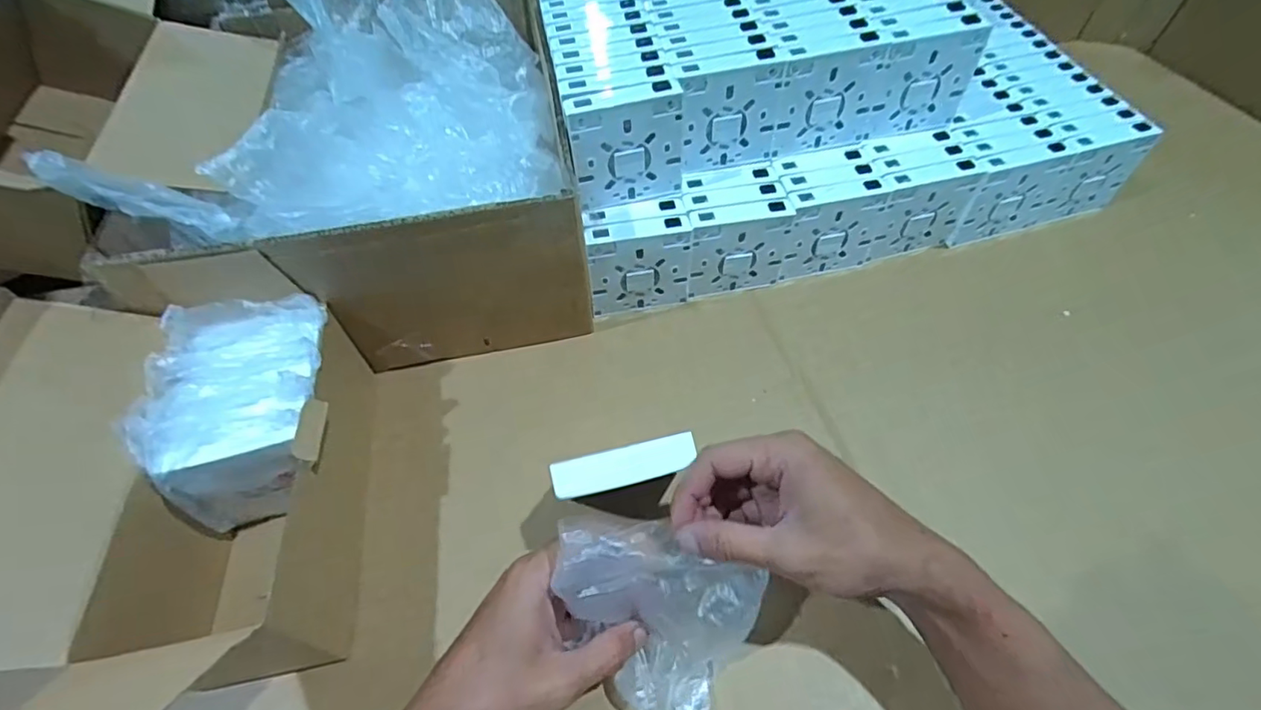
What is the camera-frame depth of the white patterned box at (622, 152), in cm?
43.1
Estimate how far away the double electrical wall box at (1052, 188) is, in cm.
52.0
